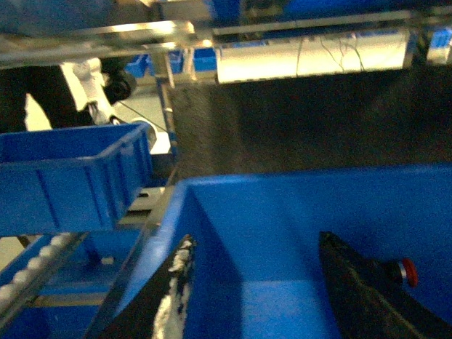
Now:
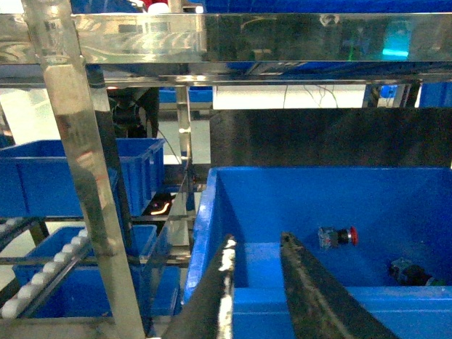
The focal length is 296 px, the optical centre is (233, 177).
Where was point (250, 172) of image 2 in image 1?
[242, 184]
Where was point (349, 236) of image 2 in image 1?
[403, 273]
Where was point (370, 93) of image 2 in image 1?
[414, 45]
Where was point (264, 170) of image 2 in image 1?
[265, 180]
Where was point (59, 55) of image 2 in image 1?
out of view
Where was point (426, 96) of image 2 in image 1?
out of view
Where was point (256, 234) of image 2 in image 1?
[258, 270]
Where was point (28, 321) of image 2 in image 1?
out of view
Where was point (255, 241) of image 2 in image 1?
[258, 280]
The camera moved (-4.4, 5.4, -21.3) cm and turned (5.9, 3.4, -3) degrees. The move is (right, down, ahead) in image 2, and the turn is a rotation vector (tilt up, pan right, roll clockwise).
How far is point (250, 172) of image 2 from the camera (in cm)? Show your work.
Same point in image 1: (242, 184)
Lens distortion: small
Without the rotation = (242, 184) rotated by (-5.9, -3.4, 3) degrees = (223, 215)
Shift in y = 215 - 172 = 43 px
Pixels from centre = 215 - 177 = 38 px
Depth = (focal length × move down - pixels from centre × move ahead) / shift = (296 × 5.4 - 38 × (-21.3)) / 43 = (1598.4 - (-809.4)) / 43 = 2407.8 / 43 = 56.0 cm
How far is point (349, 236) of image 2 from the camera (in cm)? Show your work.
Same point in image 1: (403, 273)
Lens distortion: small
Without the rotation = (403, 273) rotated by (-5.9, -3.4, 3) degrees = (381, 313)
Shift in y = 313 - 236 = 77 px
Pixels from centre = 313 - 177 = 136 px
Depth = (focal length × move down - pixels from centre × move ahead) / shift = (296 × 5.4 - 136 × (-21.3)) / 77 = (1598.4 - (-2896.8)) / 77 = 4495.2 / 77 = 58.4 cm
